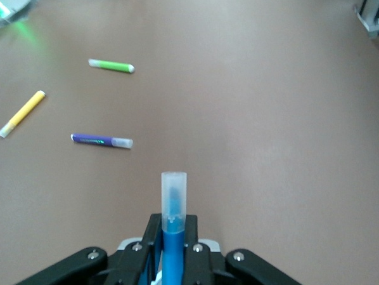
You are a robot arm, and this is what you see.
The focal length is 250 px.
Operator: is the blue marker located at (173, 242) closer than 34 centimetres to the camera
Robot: yes
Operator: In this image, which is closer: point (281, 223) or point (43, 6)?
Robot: It looks like point (281, 223) is nearer.
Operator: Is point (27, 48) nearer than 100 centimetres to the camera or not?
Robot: yes
